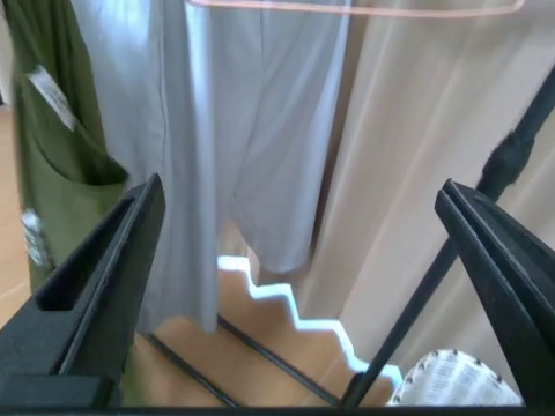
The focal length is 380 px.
Which has the lower depth value, the spot at pixel (253, 164) or the spot at pixel (379, 49)?
=> Should be the spot at pixel (379, 49).
Which has the lower depth value, the spot at pixel (466, 305) or the spot at pixel (131, 134)?
=> Should be the spot at pixel (131, 134).
Which has the lower depth value, the spot at pixel (197, 30) or the spot at pixel (328, 53)?
=> Should be the spot at pixel (197, 30).
How far would I have to move to get from the spot at pixel (379, 49) to the spot at pixel (253, 164) in a straight line (centimetres)?
=> Straight line: 32.3 cm.
For the log: distance between the spot at pixel (328, 53) and the spot at pixel (131, 134) (centimetres)?
=> I get 36.2 cm.
please estimate depth for the spot at pixel (518, 26)
In centimetres, please.
=> Somewhere near 50.7 cm.
Compute the norm of the vector from the spot at pixel (518, 26) to the spot at pixel (466, 305). In centimetres, please.
=> Straight line: 51.3 cm.
